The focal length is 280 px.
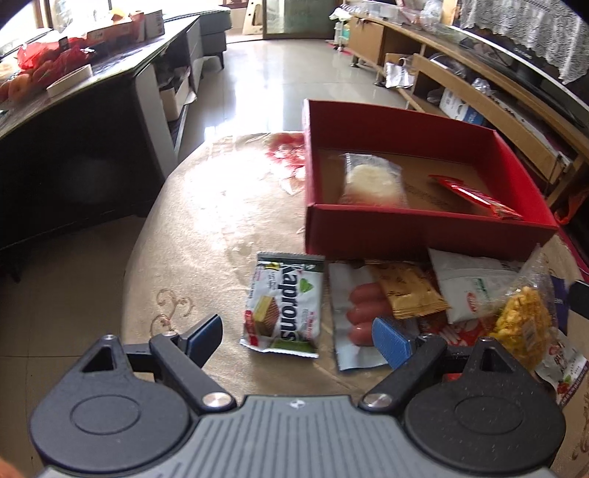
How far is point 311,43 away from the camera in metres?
1.842

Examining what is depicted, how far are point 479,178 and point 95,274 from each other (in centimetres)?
76.7

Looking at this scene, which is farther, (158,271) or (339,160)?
(339,160)

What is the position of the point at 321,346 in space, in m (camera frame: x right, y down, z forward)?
(0.020, 0.071, 0.203)

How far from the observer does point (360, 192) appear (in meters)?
0.235

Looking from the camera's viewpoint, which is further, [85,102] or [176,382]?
[85,102]

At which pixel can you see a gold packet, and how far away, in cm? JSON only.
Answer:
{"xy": [409, 294], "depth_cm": 18.8}

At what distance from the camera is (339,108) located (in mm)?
291

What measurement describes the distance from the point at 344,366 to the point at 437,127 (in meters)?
0.314

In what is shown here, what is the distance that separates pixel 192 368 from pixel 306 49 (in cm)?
228.7

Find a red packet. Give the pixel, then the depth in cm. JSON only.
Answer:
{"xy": [479, 197], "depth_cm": 23.7}

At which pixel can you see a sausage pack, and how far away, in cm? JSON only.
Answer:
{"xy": [359, 316], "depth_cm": 20.6}

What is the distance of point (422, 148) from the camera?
1.068 ft

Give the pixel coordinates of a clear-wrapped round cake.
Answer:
(374,180)

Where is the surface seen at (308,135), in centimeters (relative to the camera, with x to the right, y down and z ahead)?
(1.1, -11.1, 23.6)

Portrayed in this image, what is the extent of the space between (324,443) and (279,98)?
1.248 meters

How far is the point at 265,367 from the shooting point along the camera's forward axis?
19.2 cm

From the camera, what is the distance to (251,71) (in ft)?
4.241

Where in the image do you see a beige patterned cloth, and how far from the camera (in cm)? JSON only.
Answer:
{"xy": [206, 228], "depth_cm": 26.1}

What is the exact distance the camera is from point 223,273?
0.772ft

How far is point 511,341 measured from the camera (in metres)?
0.161

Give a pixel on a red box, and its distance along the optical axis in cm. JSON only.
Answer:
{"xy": [423, 230], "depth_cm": 20.4}
